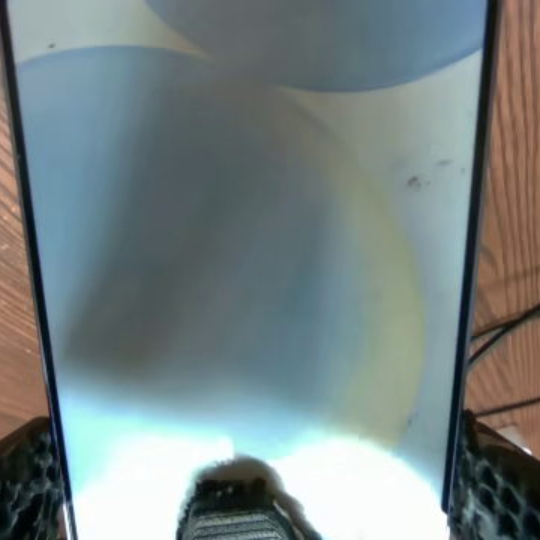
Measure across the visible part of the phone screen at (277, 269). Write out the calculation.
True size: about 6.8 cm
Edges: (32, 269), (471, 269)
Apparent size = 471 - 32 = 439 px
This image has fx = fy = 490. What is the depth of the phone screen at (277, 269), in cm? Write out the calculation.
Distance = focal length * true size / apparent size = 490 * 6.8 / 439 = 7.6 cm
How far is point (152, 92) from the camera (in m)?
0.066
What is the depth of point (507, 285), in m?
0.274
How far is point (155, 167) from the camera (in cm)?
6.9
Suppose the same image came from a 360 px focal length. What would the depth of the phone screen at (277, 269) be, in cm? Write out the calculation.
Distance = focal length * true size / apparent size = 360 * 6.8 / 439 = 5.6 cm
